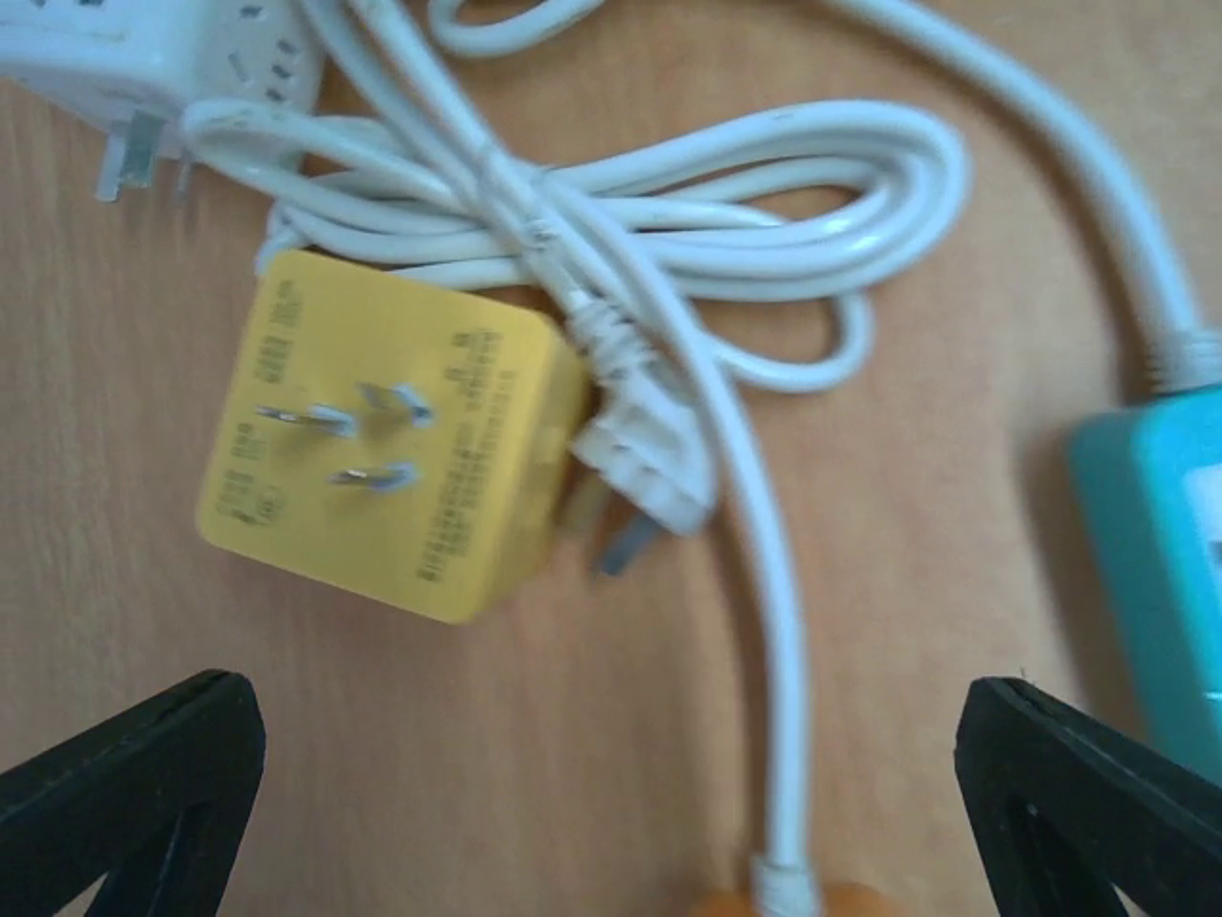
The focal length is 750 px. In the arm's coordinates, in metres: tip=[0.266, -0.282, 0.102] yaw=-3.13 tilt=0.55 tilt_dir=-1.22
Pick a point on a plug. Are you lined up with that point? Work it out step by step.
Plug: pixel (121, 65)
Going straight down, the gripper lands at: (686, 612)
Gap right in the image ~ -0.115 m
Gap up in the image ~ 0.119 m
Image right, in the arm's axes = (cos(yaw), sin(yaw)) = (cos(-3.13), sin(-3.13)) = (-1.000, -0.012)
Image up, in the arm's axes = (-sin(yaw), cos(yaw)) = (0.012, -1.000)
Move = gap right * image right + gap up * image up = -0.115 * (-1.000, -0.012) + 0.119 * (0.012, -1.000) = (0.116, -0.118) m
New position = tip + move = (0.266, -0.282) + (0.116, -0.118) = (0.382, -0.400) m
Length of the move = sqrt(0.116**2 + (-0.118)**2) = 0.165 m
Lined up (within 0.02 m)? 0.165 >= 0.02, so no
